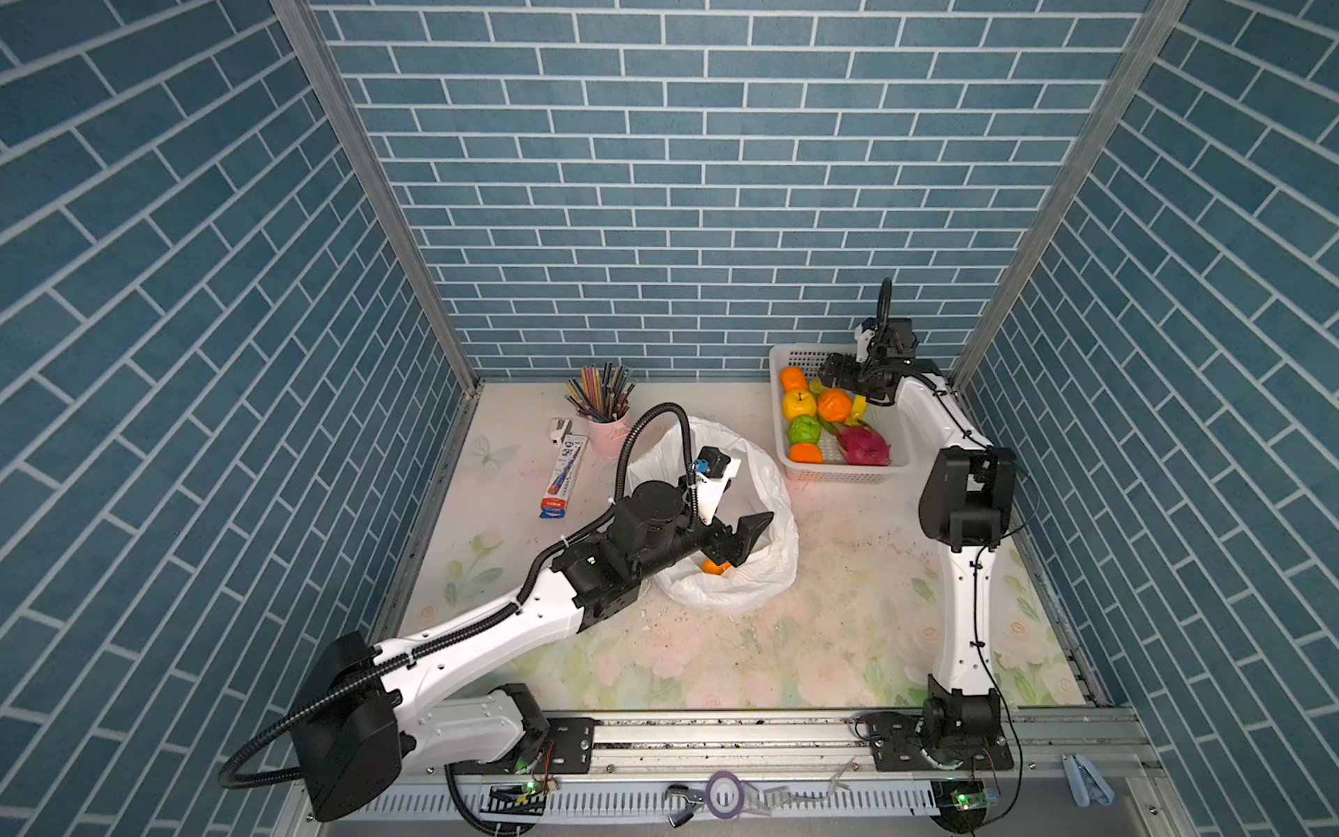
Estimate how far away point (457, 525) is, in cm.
99.5
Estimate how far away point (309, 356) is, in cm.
75.0
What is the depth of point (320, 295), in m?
0.775
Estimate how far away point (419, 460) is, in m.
1.059
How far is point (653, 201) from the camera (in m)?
0.931
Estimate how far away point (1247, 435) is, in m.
0.617
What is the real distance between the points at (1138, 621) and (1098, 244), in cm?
59.8
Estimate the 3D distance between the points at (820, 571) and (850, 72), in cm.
81.4
